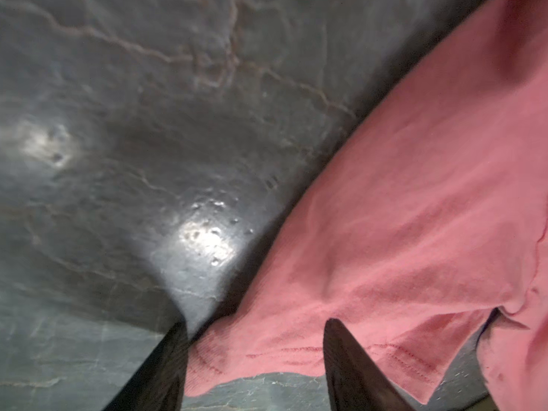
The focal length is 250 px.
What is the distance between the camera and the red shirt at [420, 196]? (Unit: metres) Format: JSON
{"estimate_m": 0.086}
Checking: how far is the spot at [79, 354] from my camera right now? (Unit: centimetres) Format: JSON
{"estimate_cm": 8.4}
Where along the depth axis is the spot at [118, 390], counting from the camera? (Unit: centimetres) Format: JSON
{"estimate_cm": 10.4}
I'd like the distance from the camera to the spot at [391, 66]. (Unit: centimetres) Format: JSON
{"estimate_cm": 6.6}
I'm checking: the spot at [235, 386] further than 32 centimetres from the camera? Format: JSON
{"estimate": false}
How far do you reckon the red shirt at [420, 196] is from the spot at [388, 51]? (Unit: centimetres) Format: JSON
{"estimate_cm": 4.4}
